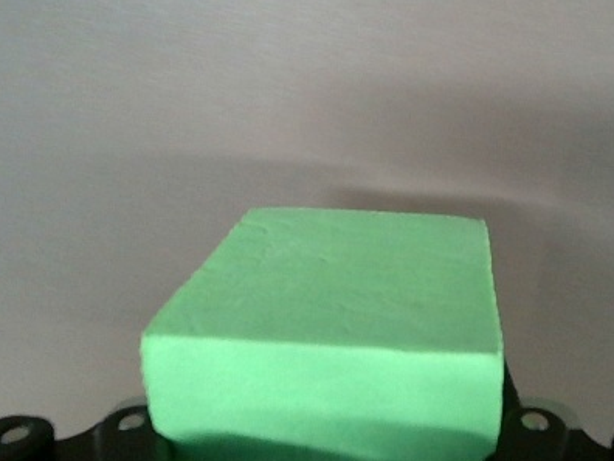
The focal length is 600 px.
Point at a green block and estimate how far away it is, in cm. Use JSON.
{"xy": [332, 340], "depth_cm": 9.6}
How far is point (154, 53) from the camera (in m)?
0.209
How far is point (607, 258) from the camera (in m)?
0.211
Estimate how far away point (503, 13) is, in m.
0.200
